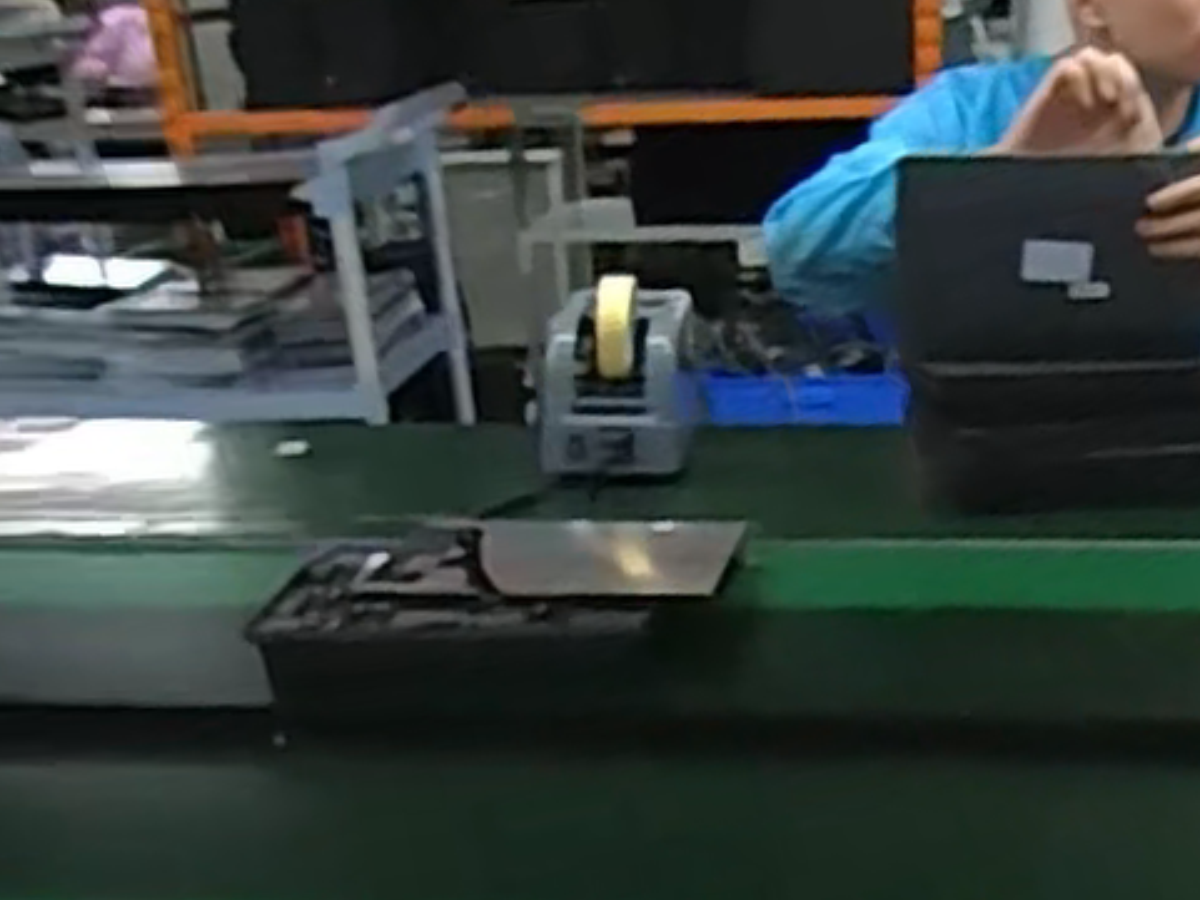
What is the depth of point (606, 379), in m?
1.338
